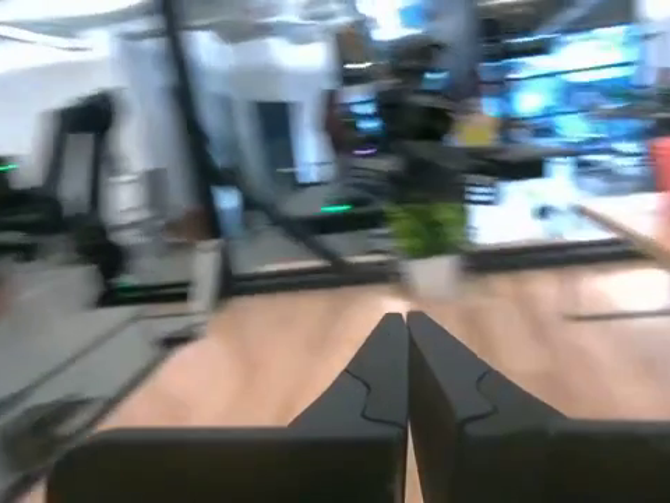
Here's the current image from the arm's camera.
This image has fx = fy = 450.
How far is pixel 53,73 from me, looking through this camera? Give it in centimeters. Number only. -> 346.9
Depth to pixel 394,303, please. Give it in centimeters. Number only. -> 66.9
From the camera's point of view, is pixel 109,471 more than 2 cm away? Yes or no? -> yes
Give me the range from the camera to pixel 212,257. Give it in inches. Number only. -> 31.2
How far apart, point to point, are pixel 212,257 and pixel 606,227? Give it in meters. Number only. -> 0.602
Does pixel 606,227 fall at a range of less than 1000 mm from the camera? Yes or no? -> yes
